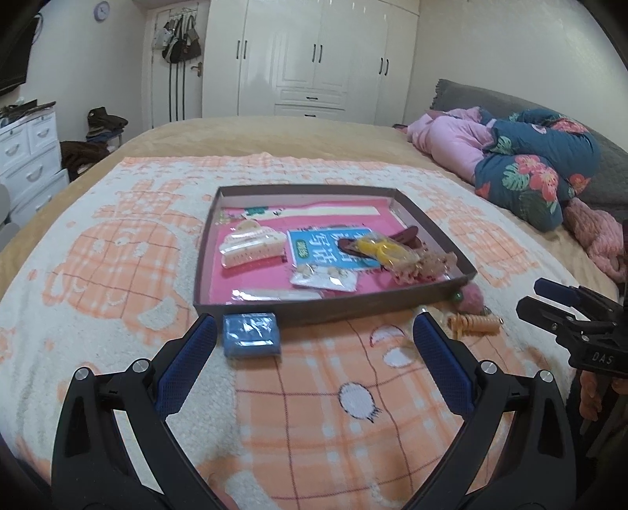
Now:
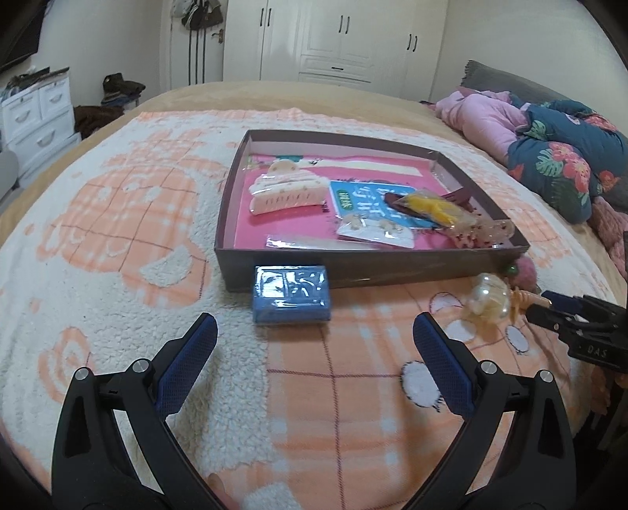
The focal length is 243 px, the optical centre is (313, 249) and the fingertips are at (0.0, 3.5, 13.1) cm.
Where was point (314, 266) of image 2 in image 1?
[267, 315]
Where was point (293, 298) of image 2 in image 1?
[251, 339]
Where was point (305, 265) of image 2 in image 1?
[261, 313]
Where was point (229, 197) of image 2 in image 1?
[204, 254]
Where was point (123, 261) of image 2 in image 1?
[122, 309]
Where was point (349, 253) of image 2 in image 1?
[295, 302]
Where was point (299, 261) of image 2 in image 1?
[256, 310]
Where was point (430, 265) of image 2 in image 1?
[370, 304]
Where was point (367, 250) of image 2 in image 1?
[312, 299]
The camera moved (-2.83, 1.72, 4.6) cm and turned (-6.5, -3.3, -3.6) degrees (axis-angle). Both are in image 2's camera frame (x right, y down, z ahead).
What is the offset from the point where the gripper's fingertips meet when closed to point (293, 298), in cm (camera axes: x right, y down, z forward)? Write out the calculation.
In image 1: (251, 339)
Lens distortion: too large to triangulate
Depth: about 12.6 cm
Right of the camera = (x - centre x) * depth / focal length = (293 - 313) * 12.6 / 243 = -1.0 cm
Down from the camera = (y - centre y) * depth / focal length = (298 - 249) * 12.6 / 243 = 2.5 cm
Offset = (right, down, depth) - fingertips = (-1.0, 2.5, 12.6) - (0.0, 3.5, 13.1) = (-1.0, -1.0, -0.5) cm
Would closing now pinch that exact spot? yes
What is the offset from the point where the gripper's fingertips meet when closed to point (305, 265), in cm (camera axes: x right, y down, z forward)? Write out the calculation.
In image 1: (261, 313)
Lens distortion: too large to triangulate
Depth: about 14.3 cm
Right of the camera = (x - centre x) * depth / focal length = (305 - 313) * 14.3 / 243 = -0.5 cm
Down from the camera = (y - centre y) * depth / focal length = (265 - 249) * 14.3 / 243 = 0.9 cm
Offset = (right, down, depth) - fingertips = (-0.5, 0.9, 14.3) - (0.0, 3.5, 13.1) = (-0.5, -2.6, 1.2) cm
Would closing now pinch that exact spot? no
